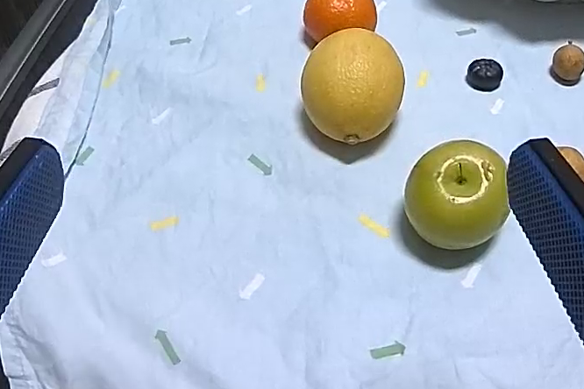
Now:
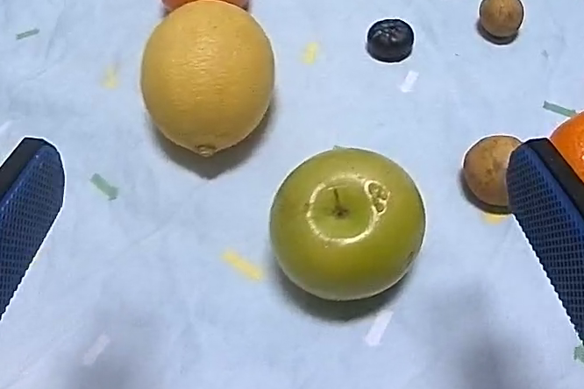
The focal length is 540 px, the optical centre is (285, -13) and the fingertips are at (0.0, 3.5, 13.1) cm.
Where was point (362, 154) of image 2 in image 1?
[475, 144]
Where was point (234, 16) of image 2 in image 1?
[380, 41]
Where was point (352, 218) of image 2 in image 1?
[469, 185]
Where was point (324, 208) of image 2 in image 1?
[450, 176]
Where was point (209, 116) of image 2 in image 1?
[358, 113]
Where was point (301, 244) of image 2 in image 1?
[430, 202]
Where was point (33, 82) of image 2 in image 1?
[191, 80]
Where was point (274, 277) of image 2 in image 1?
[398, 234]
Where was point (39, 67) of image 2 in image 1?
[194, 68]
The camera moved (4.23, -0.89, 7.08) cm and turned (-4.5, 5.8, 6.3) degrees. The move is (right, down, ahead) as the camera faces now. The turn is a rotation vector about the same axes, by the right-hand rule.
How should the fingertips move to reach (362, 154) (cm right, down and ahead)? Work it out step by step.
Match in image 1: (475, 144)
Lens distortion: too large to triangulate
Depth by eye ≈ 15.6 cm
Right of the camera ≈ 2.3 cm
Down from the camera ≈ 5.0 cm
From the fingertips = (right, down, depth) - fingertips = (2.3, 5.0, 15.6) - (0.0, 3.5, 13.1) = (2.3, 1.5, 2.5) cm
Between the fingers? no
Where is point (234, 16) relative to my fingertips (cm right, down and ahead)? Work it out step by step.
Match in image 1: (380, 41)
Lens distortion: small
With the camera's turn undone = (380, 41) rotated by (4.5, -5.8, -6.3) degrees = (327, -10)
Shift in x = 327 - 234 = 93 px
Pixels from centre = 327 - 285 = 42 px
Depth = (focal length · move right - pixels from centre · move ahead) / shift = (540 · 4.23 - 42 · 7.08) / 93 = (2284.2 - 297.36) / 93 = 1986.84 / 93 = 21.4 cm
Right of the camera = (x - centre x) · depth / focal length = (234 - 285) · 21.4 / 540 = -2.0 cm
Down from the camera = (y - centre y) · depth / focal length = (16 - (-13)) · 21.4 / 540 = 1.1 cm
From the fingertips = (right, down, depth) - fingertips = (-2.0, 1.1, 21.4) - (0.0, 3.5, 13.1) = (-2.0, -2.4, 8.3) cm
Between the fingers? no
